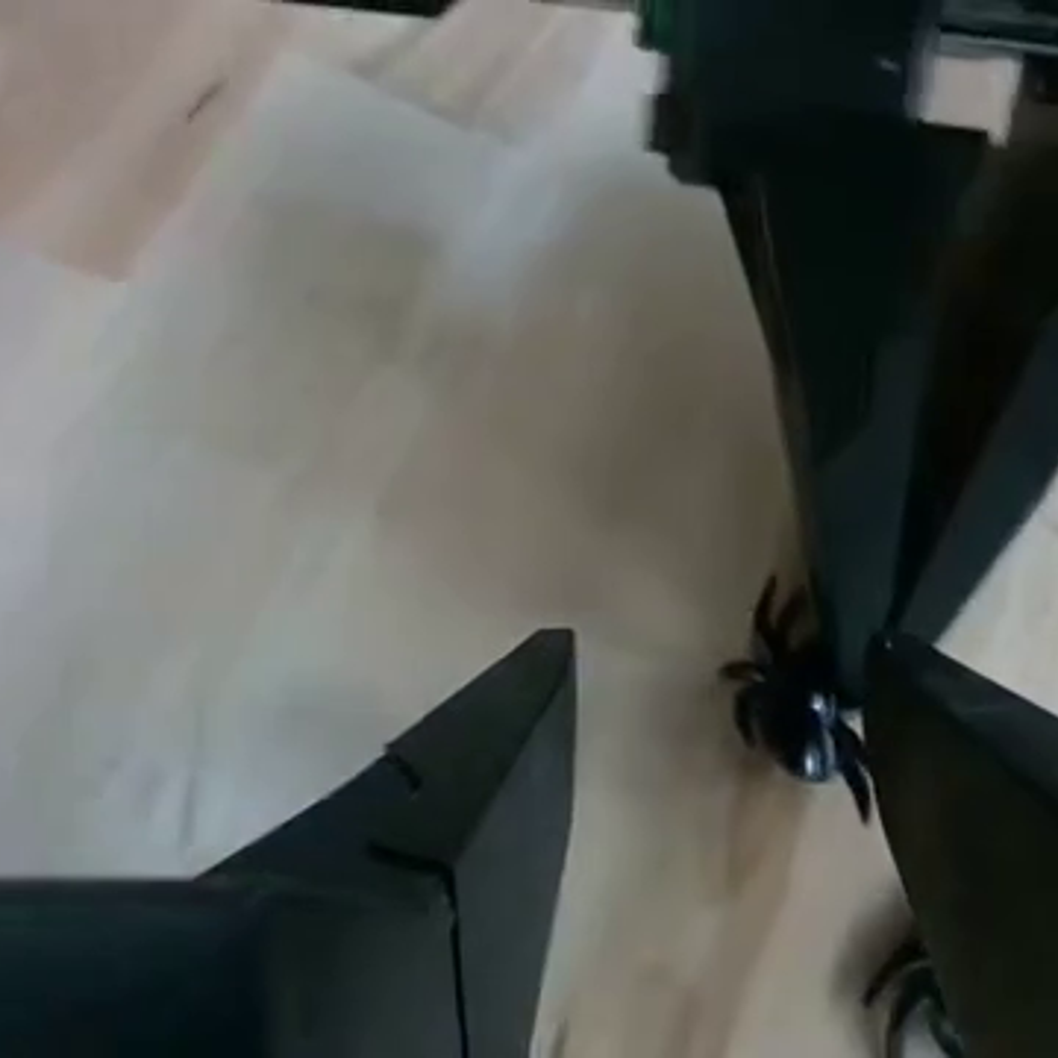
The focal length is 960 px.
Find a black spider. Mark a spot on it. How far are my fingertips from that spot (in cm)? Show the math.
Where the fingertips would meet: pixel (743, 685), depth ~ 10.9 cm
Black spider: pixel (792, 709), depth ~ 12.4 cm
Forward = object depth - fingertip depth = 12.4 - 10.9 = 1.5 cm
Right of the fingertips ~ 0.8 cm
Down from the fingertips ~ 0.6 cm
Straight-line distance = sqrt(forward**2 + right**2 + down**2) = sqrt(1.5**2 + 0.8**2 + 0.6**2) = 1.8 cm
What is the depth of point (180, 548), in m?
0.12
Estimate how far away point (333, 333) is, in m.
0.13
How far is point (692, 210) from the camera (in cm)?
15.4
